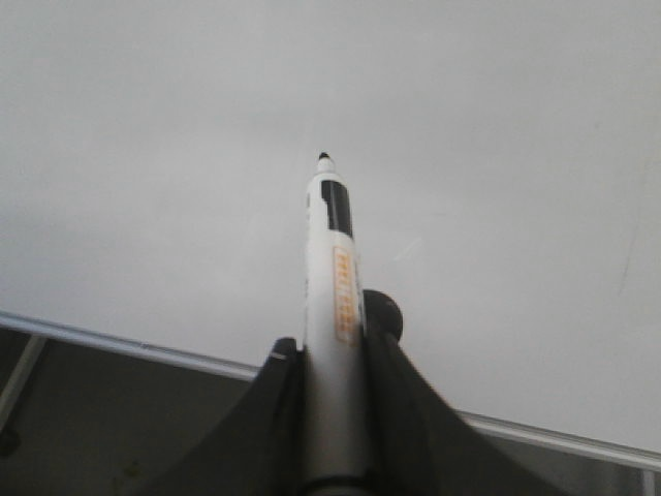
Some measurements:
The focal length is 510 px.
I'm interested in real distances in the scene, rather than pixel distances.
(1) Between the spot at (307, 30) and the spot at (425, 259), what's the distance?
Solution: 159 mm
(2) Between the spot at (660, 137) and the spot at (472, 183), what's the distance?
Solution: 95 mm
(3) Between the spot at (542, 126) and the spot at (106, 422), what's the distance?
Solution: 1089 mm
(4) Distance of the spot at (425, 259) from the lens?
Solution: 337 mm
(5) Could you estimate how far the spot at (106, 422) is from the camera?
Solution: 1080 mm
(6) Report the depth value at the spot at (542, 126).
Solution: 276 mm
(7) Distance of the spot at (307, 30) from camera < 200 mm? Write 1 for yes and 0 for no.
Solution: 0
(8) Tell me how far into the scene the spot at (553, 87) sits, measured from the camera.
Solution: 266 mm
